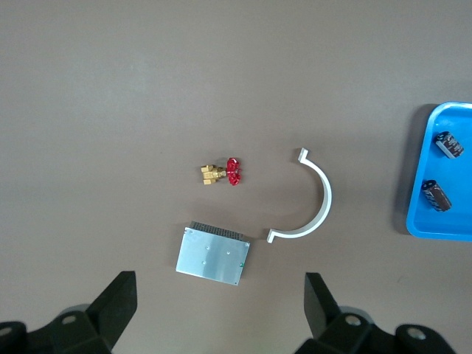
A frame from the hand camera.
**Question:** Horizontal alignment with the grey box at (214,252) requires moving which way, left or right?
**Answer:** Looks like left.

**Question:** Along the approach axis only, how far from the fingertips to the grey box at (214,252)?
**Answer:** 39.1cm along the approach axis.

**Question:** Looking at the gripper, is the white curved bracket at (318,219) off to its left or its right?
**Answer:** Right!

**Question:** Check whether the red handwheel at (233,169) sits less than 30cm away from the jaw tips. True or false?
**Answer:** false

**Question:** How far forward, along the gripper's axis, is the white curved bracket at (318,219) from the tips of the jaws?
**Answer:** The white curved bracket at (318,219) is 39.8cm ahead.

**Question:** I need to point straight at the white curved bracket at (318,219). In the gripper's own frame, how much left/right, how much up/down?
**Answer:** Go 16.9cm to the right and 5.1cm down.

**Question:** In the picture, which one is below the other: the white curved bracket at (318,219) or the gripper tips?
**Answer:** In the picture, the gripper tips are below the white curved bracket at (318,219).

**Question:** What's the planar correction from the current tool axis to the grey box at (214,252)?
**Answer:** You'd move 3.8cm to the left and 11.5cm down.

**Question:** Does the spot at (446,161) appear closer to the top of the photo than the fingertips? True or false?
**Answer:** True.

